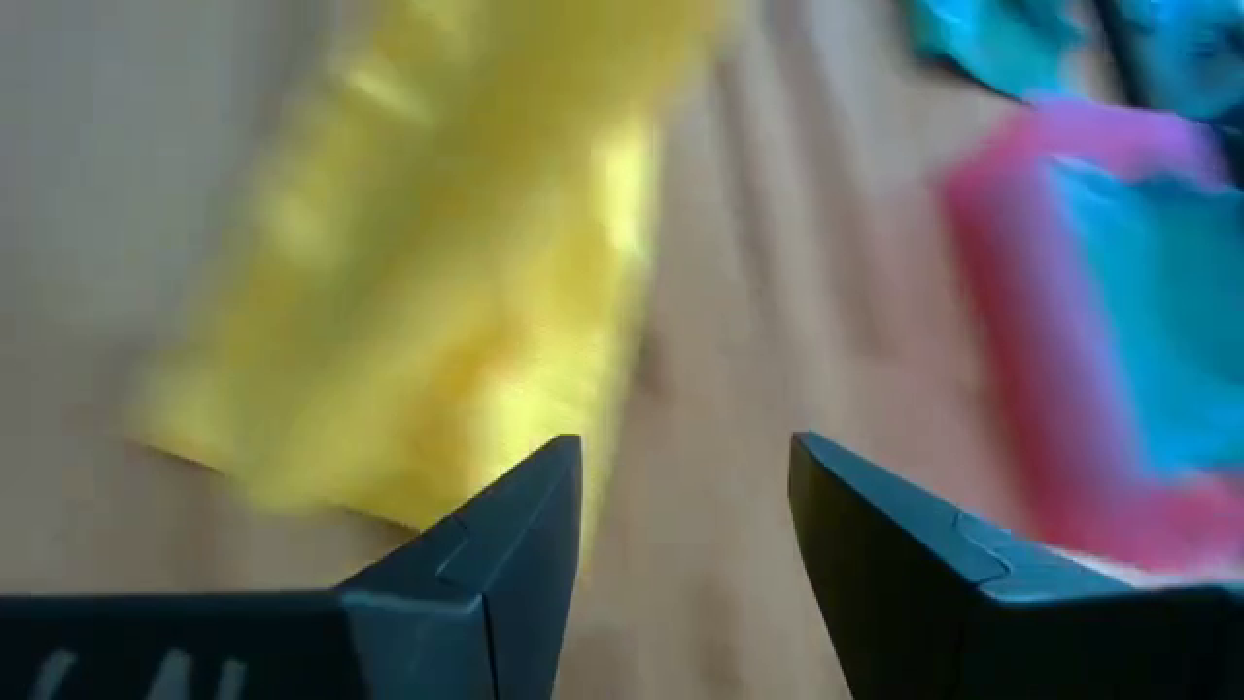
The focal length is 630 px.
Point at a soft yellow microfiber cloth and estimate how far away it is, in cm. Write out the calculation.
Pixel: (409, 341)
Opposite edges: (255, 191), (641, 290)
Size in the image = √((641 - 255)² + (290 - 191)²) = 398 px
Actual size ≈ 15.7 cm
Distance from the camera = focal length × actual size / size in the image = 630 × 15.7 / 398 = 24.9 cm
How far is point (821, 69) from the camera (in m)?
0.38
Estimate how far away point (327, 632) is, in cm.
3.6
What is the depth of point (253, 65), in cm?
24.1
